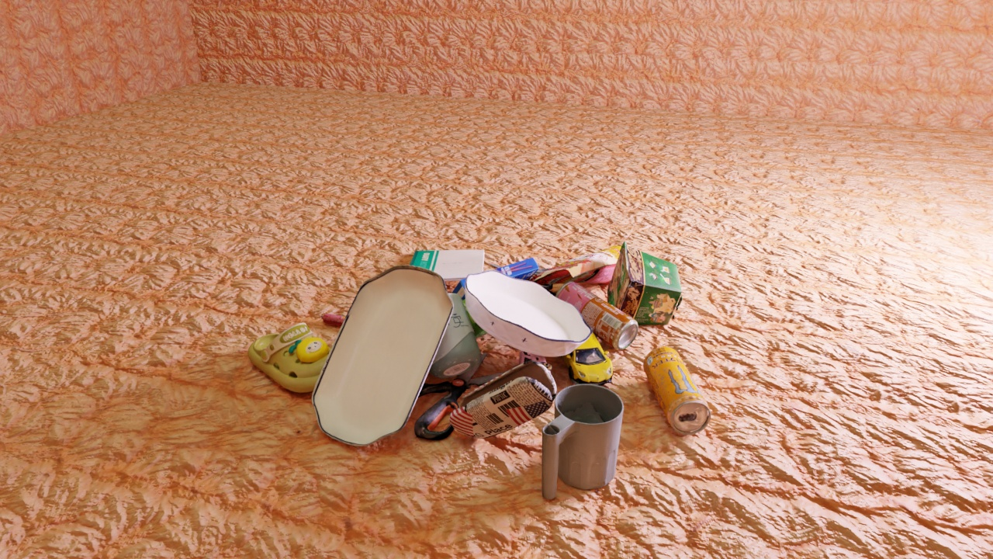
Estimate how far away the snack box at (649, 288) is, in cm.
125.4
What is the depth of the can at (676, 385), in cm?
101.9
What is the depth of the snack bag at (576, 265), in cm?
132.3
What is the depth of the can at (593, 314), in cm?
120.0
